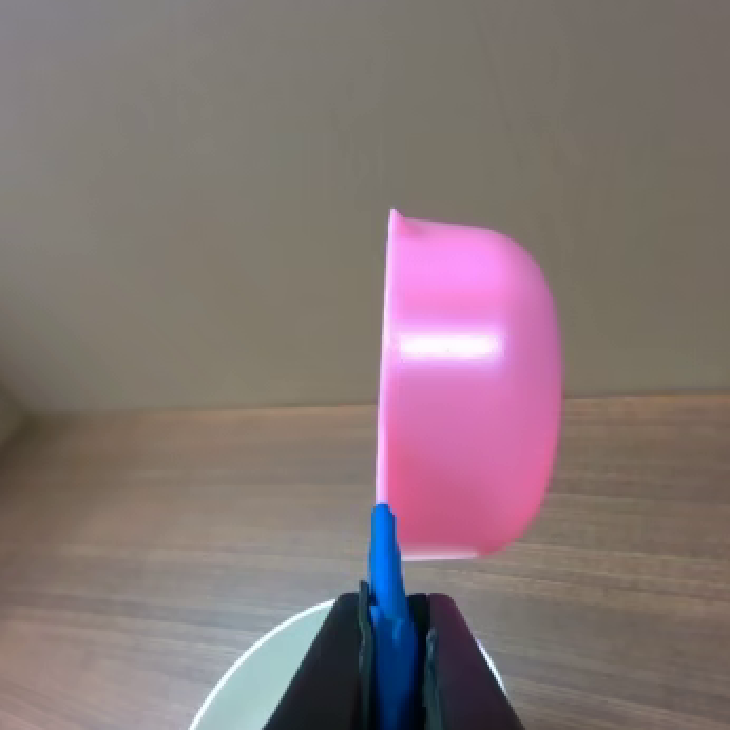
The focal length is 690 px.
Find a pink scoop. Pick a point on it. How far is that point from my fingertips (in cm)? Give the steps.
Where the fingertips would meet: at (396, 627), depth ≈ 9.5 cm
Pink scoop: at (469, 399), depth ≈ 11.6 cm
Forward = object depth - fingertip depth = 11.6 - 9.5 = 2.1 cm
Right of the fingertips ≈ 1.2 cm
Down from the fingertips ≈ -3.1 cm
Distance = √(forward² + right² + down²) = √(2.1² + 1.2² + (-3.1)²) = 3.9 cm
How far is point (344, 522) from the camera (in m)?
0.546
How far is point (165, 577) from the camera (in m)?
0.586
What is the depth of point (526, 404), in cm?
11.7
